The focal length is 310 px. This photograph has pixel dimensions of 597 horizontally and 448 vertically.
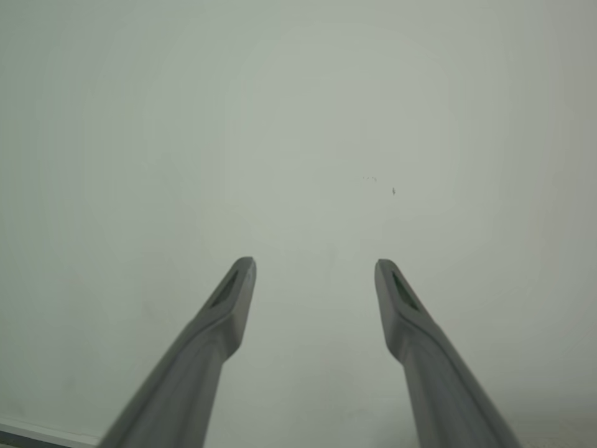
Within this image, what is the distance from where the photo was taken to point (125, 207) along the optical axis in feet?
1.66

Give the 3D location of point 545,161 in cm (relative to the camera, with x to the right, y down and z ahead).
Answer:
(33.7, -8.6, 38.4)

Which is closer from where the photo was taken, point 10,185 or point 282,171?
point 282,171

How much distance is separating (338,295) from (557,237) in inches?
12.88

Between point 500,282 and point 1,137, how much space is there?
0.85 meters

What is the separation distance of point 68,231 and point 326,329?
0.47m

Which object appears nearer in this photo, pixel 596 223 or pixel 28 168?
pixel 596 223

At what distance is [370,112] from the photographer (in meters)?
0.41

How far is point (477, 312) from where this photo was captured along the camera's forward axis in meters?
0.44

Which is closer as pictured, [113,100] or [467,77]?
[467,77]

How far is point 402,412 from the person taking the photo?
1.600 feet

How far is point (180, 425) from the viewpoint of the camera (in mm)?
62

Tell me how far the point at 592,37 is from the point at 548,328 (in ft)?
1.34

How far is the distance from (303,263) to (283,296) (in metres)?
0.07

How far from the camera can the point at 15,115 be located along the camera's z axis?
514mm

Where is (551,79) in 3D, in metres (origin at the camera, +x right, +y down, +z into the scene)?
(0.332, -0.190, 0.364)

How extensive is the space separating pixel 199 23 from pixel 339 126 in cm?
24.9

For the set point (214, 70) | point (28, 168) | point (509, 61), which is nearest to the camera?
point (509, 61)

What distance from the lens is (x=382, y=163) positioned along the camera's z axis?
0.42 metres

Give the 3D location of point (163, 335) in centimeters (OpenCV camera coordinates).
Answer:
(-23.4, 19.3, 53.7)

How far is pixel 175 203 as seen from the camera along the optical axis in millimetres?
490

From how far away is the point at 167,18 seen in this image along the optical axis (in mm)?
440

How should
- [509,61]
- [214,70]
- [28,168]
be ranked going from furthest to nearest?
[28,168] > [214,70] > [509,61]
